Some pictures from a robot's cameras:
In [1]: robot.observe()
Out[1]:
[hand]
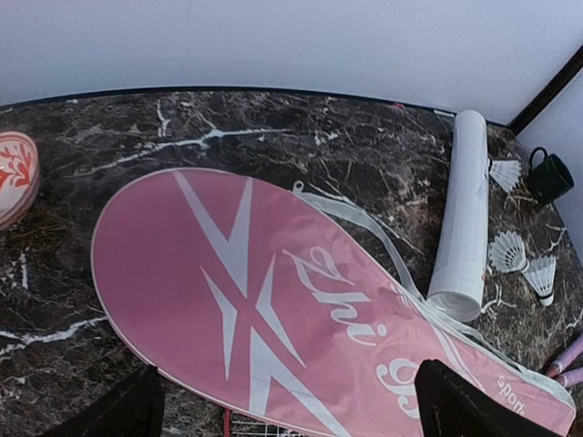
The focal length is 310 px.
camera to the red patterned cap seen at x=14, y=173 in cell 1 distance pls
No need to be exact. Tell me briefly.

Around 0.24 meters.

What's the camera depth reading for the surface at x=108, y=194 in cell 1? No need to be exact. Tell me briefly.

Estimated at 0.30 meters.

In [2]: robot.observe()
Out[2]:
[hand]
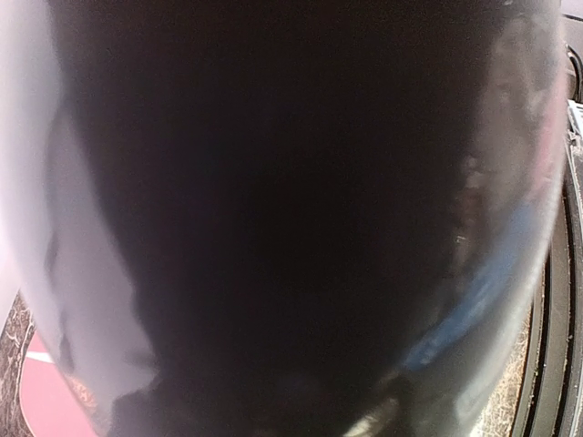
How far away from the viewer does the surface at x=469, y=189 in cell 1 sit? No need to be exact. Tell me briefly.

Close to 0.37 meters.

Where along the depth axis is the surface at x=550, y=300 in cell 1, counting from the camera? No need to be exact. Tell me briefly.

The surface at x=550, y=300 in cell 1 sits about 0.37 meters away.

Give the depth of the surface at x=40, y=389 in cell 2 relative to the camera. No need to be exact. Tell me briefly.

It's 0.28 meters away.

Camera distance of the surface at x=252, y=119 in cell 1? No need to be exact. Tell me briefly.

The surface at x=252, y=119 in cell 1 sits about 0.40 meters away.

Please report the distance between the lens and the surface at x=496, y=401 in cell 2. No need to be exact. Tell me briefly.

It's about 0.17 meters away.

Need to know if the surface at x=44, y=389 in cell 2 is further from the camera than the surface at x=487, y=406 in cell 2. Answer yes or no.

Yes.

